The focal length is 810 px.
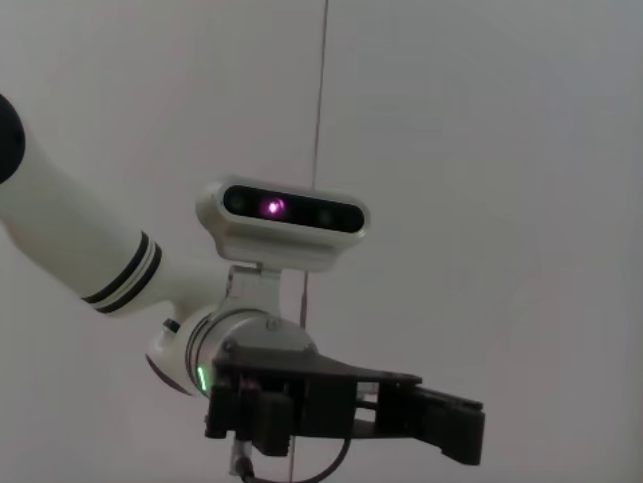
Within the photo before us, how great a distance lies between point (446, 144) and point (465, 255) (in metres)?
0.109

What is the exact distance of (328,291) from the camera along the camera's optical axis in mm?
769

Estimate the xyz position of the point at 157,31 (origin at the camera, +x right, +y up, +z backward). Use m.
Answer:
(-0.146, 0.187, -0.738)

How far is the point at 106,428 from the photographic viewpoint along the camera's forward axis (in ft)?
2.495

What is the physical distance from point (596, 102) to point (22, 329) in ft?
1.887

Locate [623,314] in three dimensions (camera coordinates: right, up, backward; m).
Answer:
(0.300, -0.073, -0.795)

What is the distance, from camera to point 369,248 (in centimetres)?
76.8

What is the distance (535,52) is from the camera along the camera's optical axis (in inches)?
30.23

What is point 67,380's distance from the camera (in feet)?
2.476

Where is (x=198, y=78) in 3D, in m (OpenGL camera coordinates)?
(-0.110, 0.147, -0.743)

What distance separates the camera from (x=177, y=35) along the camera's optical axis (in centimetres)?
74.0

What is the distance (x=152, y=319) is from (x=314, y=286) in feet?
0.497

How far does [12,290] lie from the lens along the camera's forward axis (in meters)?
0.744

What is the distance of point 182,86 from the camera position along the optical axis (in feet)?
2.438

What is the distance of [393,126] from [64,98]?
29.5cm

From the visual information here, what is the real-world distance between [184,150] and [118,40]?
11.0 cm

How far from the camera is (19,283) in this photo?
2.442 feet

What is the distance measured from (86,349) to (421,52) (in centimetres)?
41.1
